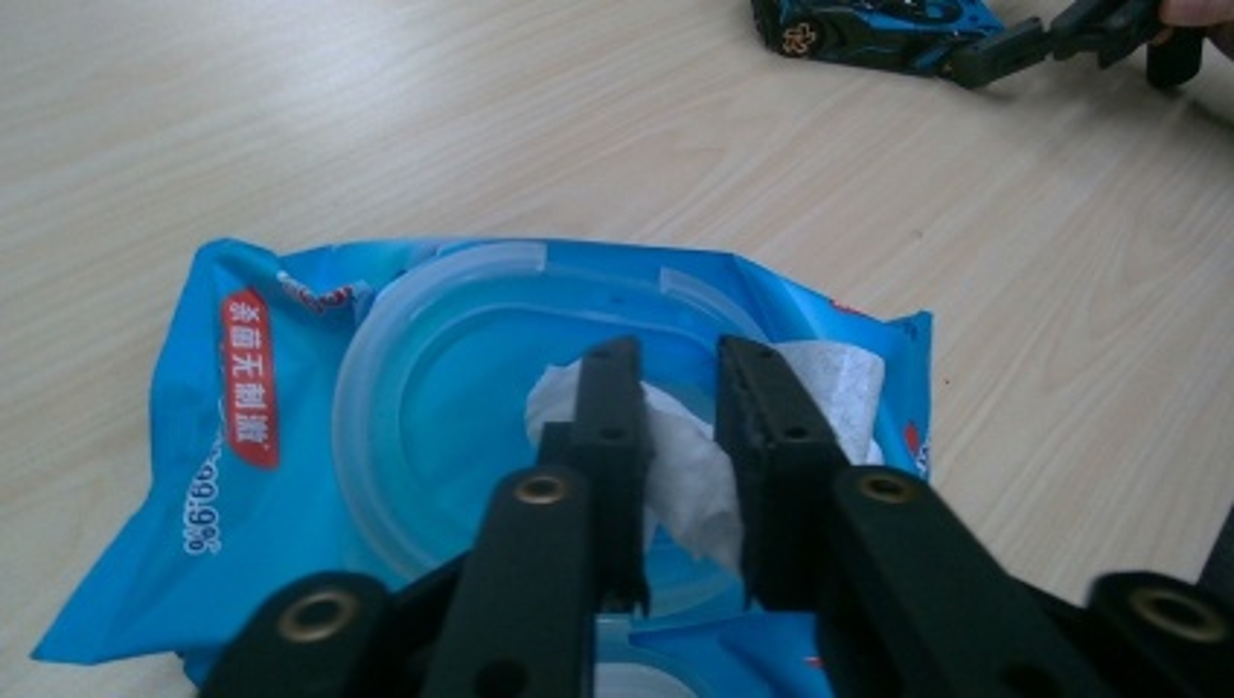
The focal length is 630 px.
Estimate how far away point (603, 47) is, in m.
0.313
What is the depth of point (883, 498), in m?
0.067
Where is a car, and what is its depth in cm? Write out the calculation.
Location: (892, 36)
Edge pixels: (761, 37), (988, 37)
Apparent size = 988 - 761 = 227 px
Physical size ~ 11.7 cm
Distance from the camera = focal length * physical size / apparent size = 630 * 11.7 / 227 = 32.5 cm
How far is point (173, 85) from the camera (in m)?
0.261
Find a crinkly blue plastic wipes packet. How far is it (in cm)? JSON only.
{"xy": [356, 356], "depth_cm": 12.7}
